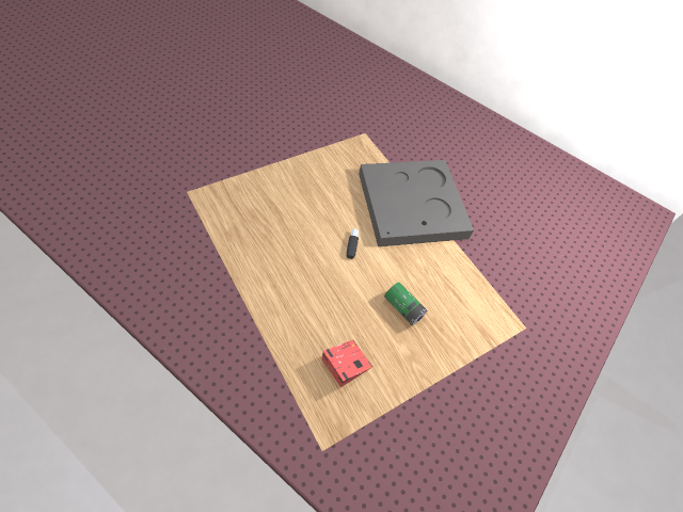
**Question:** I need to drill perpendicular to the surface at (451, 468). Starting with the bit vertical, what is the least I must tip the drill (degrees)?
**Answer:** 0°

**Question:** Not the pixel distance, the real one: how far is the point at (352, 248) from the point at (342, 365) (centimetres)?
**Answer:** 20 centimetres

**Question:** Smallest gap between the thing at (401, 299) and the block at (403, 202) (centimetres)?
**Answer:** 8 centimetres

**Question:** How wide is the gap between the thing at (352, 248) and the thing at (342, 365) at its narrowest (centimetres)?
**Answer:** 14 centimetres

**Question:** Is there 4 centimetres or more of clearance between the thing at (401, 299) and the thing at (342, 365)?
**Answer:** yep

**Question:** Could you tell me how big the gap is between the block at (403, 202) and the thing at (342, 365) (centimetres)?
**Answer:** 17 centimetres

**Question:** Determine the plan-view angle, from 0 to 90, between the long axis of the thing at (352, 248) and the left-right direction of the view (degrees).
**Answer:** 81°

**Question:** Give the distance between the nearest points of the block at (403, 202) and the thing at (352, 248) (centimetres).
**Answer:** 3 centimetres

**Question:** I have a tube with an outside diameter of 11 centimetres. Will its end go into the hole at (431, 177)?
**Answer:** nope

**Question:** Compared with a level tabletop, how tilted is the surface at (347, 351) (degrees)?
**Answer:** 28°

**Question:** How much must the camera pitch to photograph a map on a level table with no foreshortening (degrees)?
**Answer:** 34°

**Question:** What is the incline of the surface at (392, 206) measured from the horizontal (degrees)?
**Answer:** 0°

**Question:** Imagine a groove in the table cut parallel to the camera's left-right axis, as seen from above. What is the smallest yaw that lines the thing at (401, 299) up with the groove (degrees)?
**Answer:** 50°

